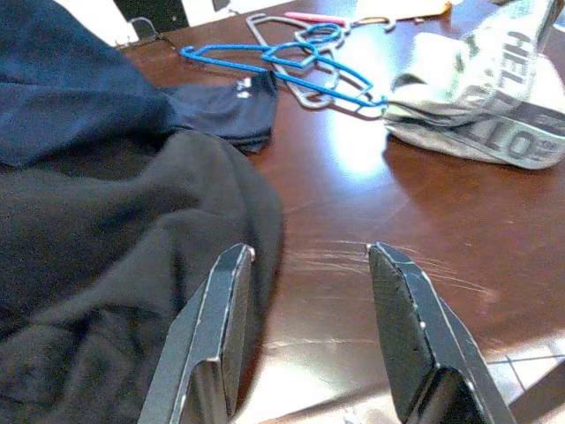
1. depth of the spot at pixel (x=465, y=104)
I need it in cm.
around 27.3 cm
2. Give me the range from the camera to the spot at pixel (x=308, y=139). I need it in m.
around 0.365 m
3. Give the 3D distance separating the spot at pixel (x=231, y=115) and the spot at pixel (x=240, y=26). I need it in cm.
around 31.0 cm
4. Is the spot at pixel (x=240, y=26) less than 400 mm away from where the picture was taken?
nope
